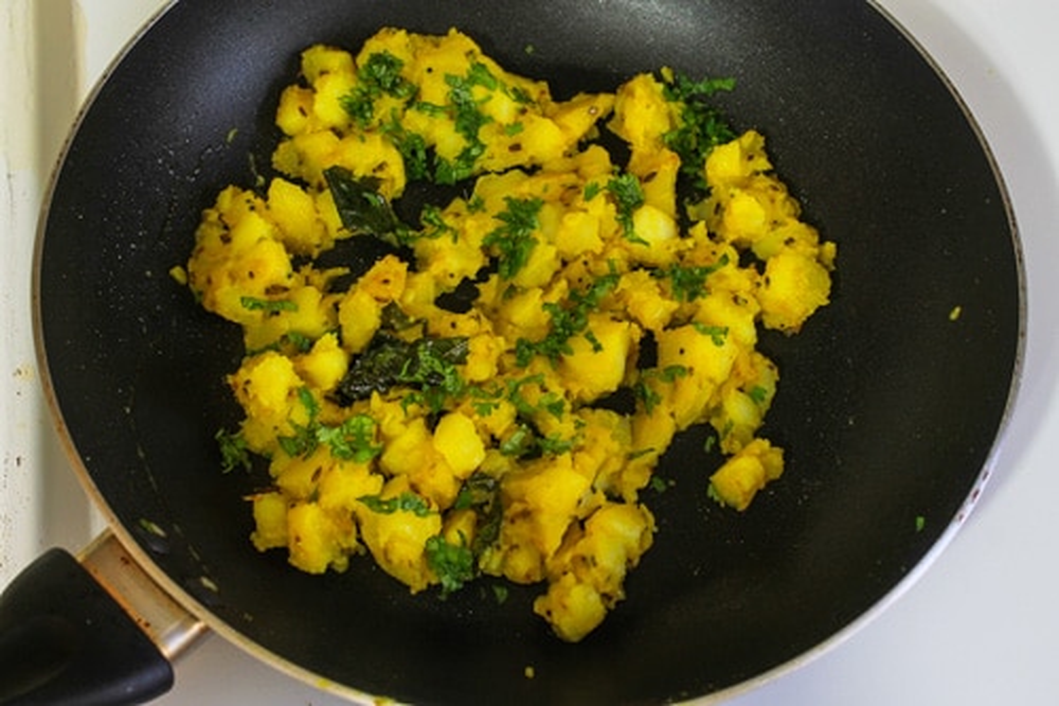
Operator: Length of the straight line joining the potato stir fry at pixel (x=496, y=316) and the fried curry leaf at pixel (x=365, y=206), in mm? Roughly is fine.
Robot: roughly 47 mm
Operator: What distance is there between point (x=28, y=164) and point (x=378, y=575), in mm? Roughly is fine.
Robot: roughly 147 mm
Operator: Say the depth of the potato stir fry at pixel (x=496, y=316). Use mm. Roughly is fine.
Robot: roughly 482 mm
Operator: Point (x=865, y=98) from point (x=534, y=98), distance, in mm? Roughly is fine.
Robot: roughly 91 mm
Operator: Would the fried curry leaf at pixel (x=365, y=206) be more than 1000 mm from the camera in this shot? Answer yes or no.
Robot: no
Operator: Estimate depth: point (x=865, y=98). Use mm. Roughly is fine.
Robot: roughly 498 mm
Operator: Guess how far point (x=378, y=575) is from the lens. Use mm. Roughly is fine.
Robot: roughly 459 mm
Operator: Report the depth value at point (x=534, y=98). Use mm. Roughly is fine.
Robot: roughly 504 mm
